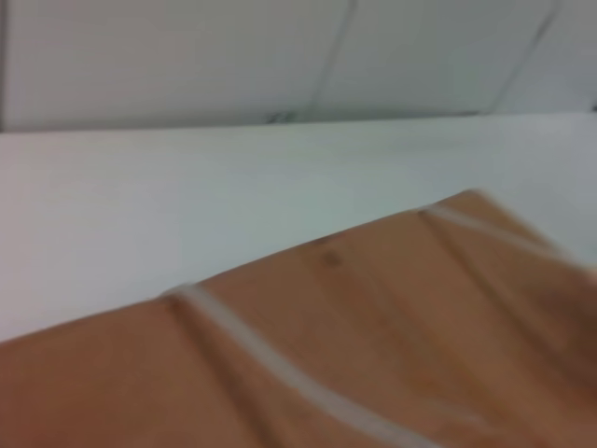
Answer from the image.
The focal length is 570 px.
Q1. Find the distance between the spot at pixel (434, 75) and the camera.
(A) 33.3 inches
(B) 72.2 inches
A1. A

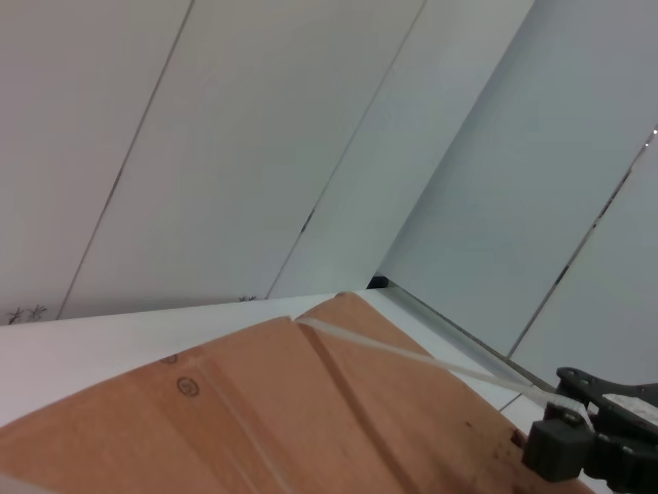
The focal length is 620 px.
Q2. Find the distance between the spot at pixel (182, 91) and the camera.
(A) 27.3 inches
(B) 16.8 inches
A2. A

